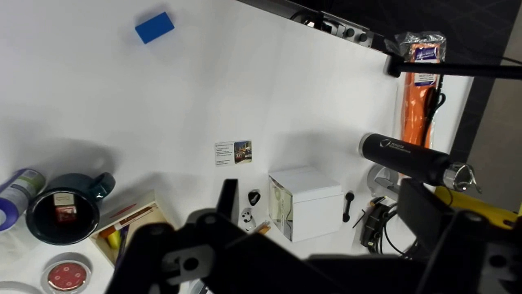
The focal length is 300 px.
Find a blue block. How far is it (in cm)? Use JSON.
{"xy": [158, 25], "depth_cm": 53.3}
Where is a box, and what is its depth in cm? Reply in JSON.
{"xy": [305, 199], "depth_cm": 59.6}
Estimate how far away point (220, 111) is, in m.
0.63
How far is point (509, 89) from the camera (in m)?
2.03
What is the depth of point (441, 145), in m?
0.89
